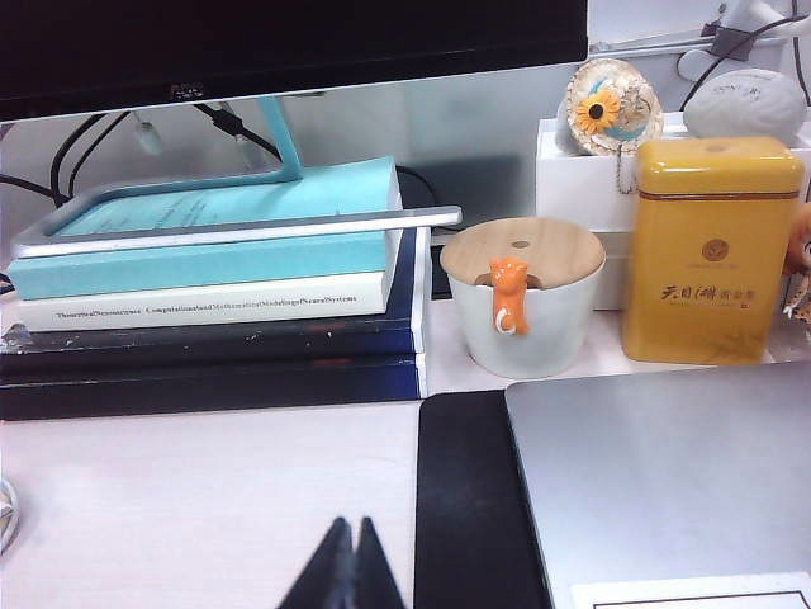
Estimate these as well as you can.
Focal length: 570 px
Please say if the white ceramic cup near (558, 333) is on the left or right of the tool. Right.
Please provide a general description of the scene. The photograph shows a light-coloured desk with a stack of books on the left beneath a dark monitor. Near the centre stands a white cup with a wooden lid and an orange animal figure on its rim, and to its right is a yellow tin with Chinese lettering. A flat silver object lies in the right foreground, and the dark tips of a gripper appear at the bottom edge.
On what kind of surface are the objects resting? A light-coloured desk.
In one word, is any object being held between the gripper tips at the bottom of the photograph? No.
